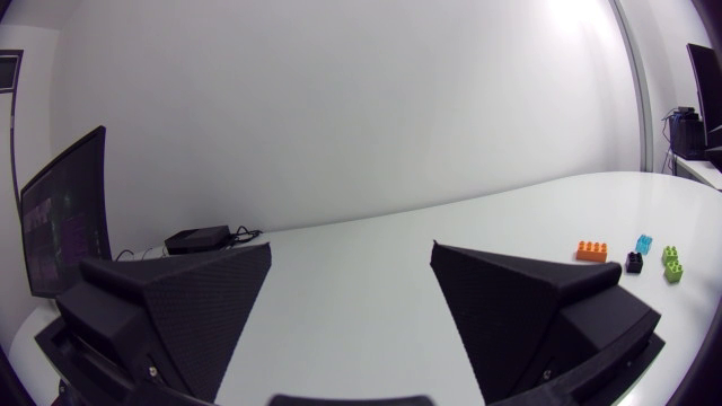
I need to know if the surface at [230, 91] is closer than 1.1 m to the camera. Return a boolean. True
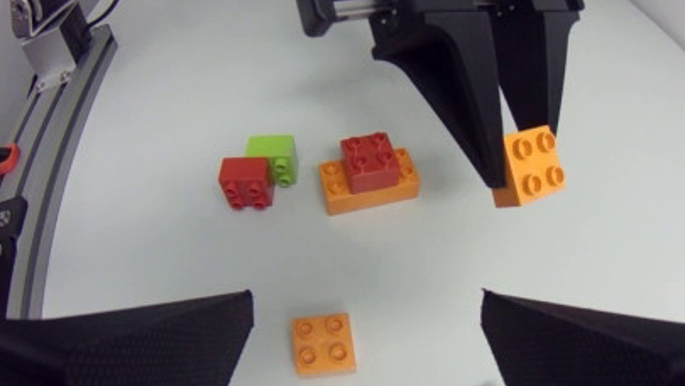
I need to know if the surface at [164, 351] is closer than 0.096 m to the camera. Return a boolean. True
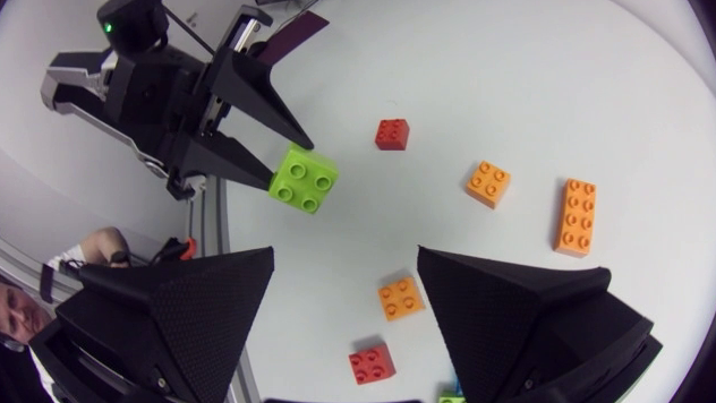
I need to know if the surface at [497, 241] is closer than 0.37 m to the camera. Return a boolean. True
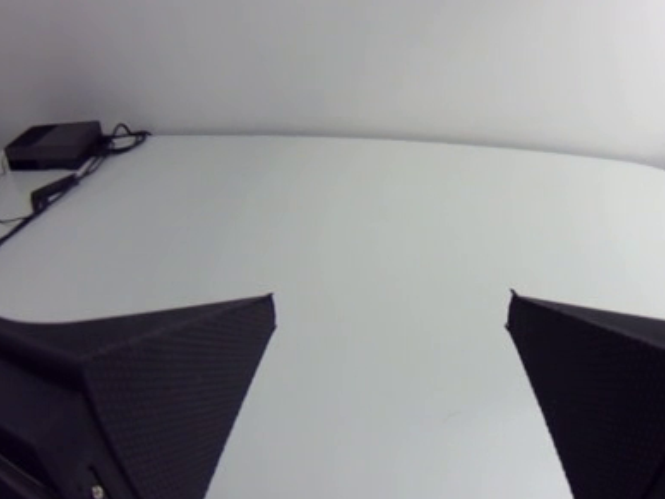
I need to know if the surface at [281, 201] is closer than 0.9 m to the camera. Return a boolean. True
